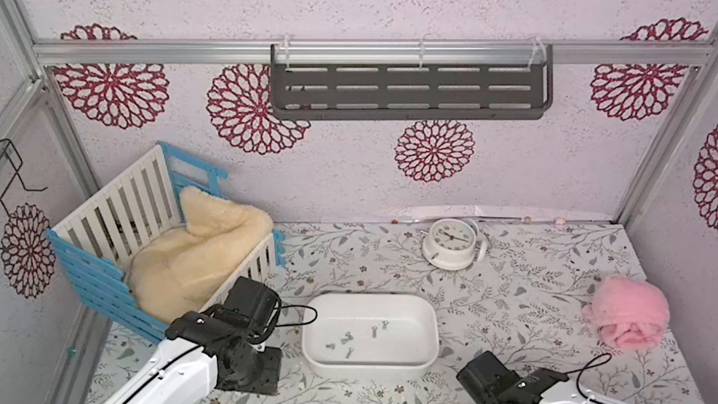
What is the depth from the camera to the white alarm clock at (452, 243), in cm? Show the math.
Real size ≈ 13.7 cm
Edges: (420, 243), (485, 243)
Size in the image = 485 − 420 = 65 px
Focal length ≈ 540 px
Distance = focal length × real size / size in the image = 540 × 13.7 / 65 = 113.8 cm
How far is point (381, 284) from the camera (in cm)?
113.6
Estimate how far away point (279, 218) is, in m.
1.271
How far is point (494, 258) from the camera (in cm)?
118.3
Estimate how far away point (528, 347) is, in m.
1.034
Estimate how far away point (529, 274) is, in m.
1.150
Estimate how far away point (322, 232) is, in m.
1.236
